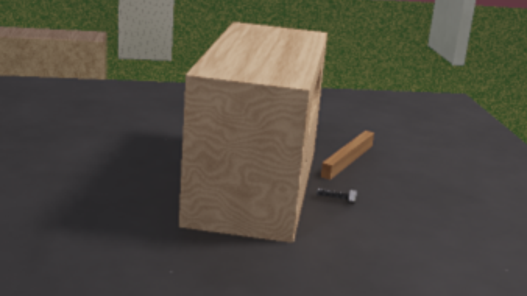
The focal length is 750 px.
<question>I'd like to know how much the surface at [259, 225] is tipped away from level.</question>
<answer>roughly 90°</answer>
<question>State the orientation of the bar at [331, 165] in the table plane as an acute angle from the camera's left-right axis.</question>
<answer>roughly 61°</answer>
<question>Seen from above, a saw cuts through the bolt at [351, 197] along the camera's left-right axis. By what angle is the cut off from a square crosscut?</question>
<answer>roughly 81°</answer>
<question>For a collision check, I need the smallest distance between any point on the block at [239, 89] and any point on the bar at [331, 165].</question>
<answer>roughly 1.0 centimetres</answer>
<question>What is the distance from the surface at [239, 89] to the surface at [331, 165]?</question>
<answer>roughly 15.8 centimetres</answer>
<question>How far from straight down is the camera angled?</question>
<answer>roughly 68°</answer>
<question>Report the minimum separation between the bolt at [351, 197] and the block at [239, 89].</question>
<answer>roughly 0.9 centimetres</answer>
